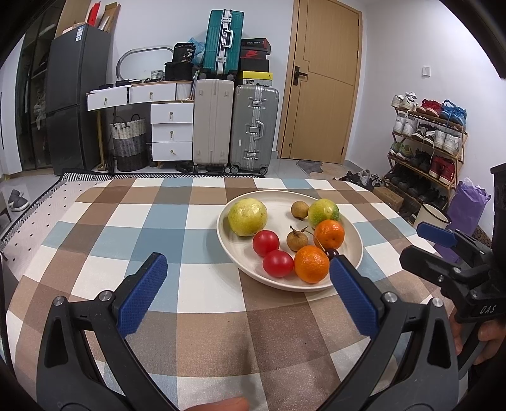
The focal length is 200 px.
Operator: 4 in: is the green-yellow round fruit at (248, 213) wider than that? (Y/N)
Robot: N
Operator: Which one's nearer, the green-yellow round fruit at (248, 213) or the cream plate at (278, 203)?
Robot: the green-yellow round fruit
